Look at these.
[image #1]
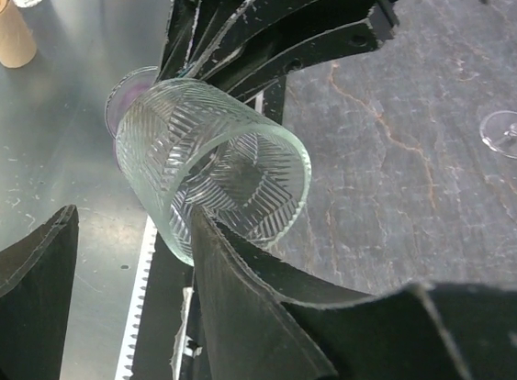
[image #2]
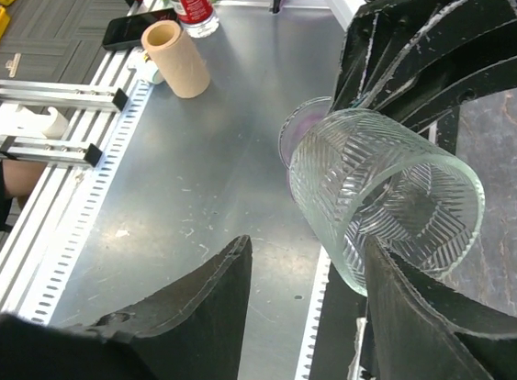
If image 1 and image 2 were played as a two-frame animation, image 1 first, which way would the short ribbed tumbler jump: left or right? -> right
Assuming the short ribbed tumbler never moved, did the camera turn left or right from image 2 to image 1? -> right
